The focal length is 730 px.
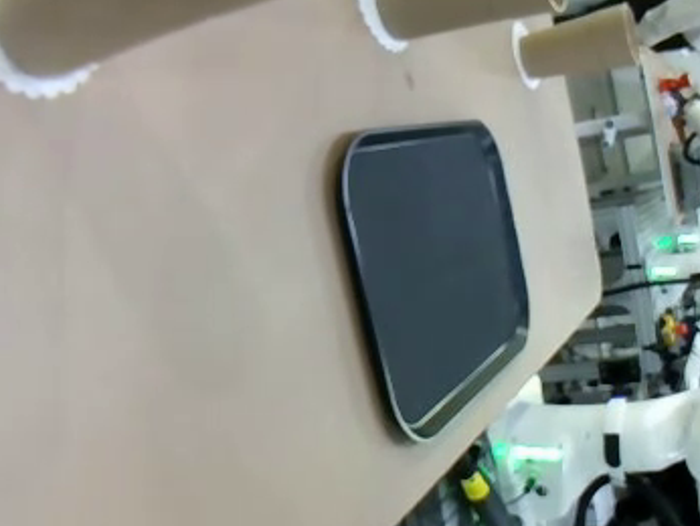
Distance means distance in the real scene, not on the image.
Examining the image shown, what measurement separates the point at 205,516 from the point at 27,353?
0.14 m

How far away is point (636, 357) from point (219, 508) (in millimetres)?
2318

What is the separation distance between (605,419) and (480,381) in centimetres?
43.5

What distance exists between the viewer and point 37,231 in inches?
13.25

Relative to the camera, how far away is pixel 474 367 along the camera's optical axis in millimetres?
720

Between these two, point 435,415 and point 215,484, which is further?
point 435,415

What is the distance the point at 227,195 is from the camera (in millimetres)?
458

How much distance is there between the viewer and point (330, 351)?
52.5 centimetres

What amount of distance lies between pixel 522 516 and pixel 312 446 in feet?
2.39

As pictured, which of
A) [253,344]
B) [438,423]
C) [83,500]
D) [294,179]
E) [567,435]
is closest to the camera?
[83,500]

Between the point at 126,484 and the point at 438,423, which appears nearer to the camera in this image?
the point at 126,484

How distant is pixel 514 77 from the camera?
3.092 feet

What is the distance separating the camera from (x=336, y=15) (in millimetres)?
588

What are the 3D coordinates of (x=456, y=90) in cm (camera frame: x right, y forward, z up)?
(11.1, 77.6, 18.7)

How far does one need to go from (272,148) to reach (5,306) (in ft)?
0.76

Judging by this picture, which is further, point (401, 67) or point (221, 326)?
point (401, 67)

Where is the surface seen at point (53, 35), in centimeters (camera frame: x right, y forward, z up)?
(-13.7, 30.8, 10.3)

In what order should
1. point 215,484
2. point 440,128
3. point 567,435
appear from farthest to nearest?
point 567,435
point 440,128
point 215,484

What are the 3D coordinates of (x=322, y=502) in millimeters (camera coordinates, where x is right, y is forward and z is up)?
(-22, 492, -165)

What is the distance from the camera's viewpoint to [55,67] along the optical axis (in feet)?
1.10

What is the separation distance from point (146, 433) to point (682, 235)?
2.53 metres

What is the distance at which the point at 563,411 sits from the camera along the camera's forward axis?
1.10 meters

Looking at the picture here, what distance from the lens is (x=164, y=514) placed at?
1.234ft
